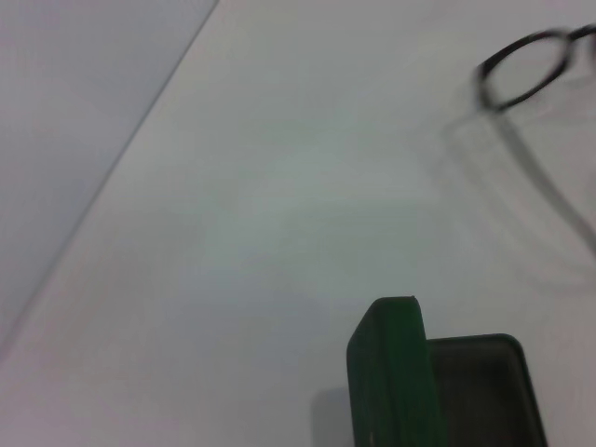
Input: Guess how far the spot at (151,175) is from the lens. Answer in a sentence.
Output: The distance from the camera to the spot at (151,175) is 42.8cm.
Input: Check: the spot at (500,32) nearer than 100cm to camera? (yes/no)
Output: yes
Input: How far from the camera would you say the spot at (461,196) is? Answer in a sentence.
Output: The spot at (461,196) has a depth from the camera of 36.3cm.
